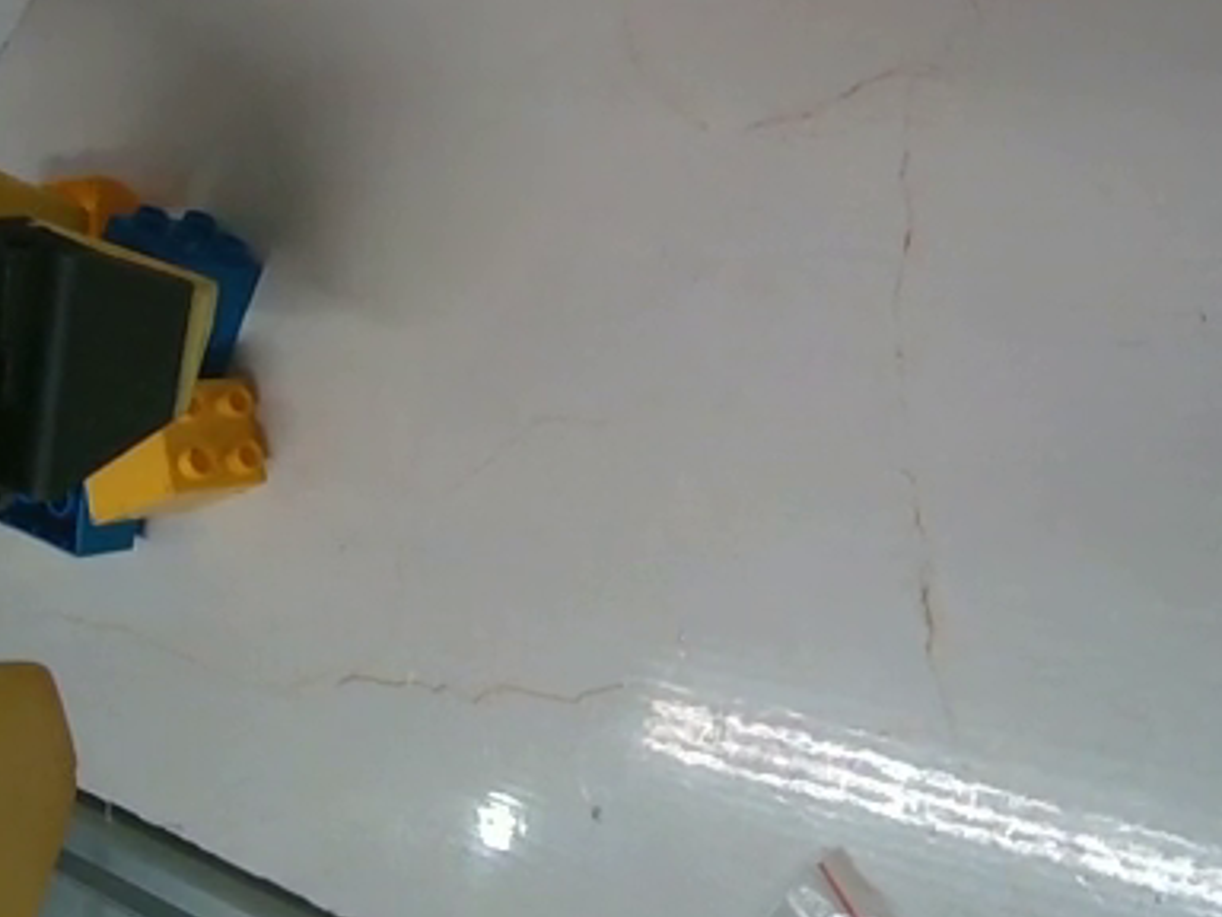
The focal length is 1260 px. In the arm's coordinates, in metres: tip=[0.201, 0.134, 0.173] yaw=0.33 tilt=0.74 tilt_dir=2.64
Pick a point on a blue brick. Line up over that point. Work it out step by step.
Blue brick: at (211, 249)
Going straight down, the gripper lands at: (1142, 512)
Gap right in the image ≈ -0.249 m
Gap up in the image ≈ 0.058 m
Image right, in the arm's axes = (cos(yaw), sin(yaw)) = (cos(0.33), sin(0.33)) = (0.946, 0.324)
Image up, in the arm's axes = (-sin(yaw), cos(yaw)) = (-0.324, 0.946)
Move = gap right · image right + gap up · image up = -0.249 · (0.946, 0.324) + 0.058 · (-0.324, 0.946) = (-0.254, -0.026) m
Target = tip + move = (0.201, 0.134) + (-0.254, -0.026) = (-0.053, 0.108) m
Length of the move = √((-0.254)² + (-0.026)²) = 0.255 m
Lined up already (within 0.02 m)? 0.255 ≥ 0.02, so no
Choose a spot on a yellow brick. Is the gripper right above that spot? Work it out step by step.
Yellow brick: at (205, 456)
Going straight down, the gripper lands at: (1142, 512)
Gap right in the image ≈ -0.242 m
Gap up in the image ≈ 0.000 m
Image right, in the arm's axes = (cos(yaw), sin(yaw)) = (cos(0.33), sin(0.33)) = (0.946, 0.324)
Image up, in the arm's axes = (-sin(yaw), cos(yaw)) = (-0.324, 0.946)
Move = gap right · image right + gap up · image up = -0.242 · (0.946, 0.324) + 0.000 · (-0.324, 0.946) = (-0.229, -0.078) m
Target = tip + move = (0.201, 0.134) + (-0.229, -0.078) = (-0.028, 0.056) m
Length of the move = √((-0.229)² + (-0.078)²) = 0.242 m
Lined up (within 0.02 m)? 0.242 ≥ 0.02, so no
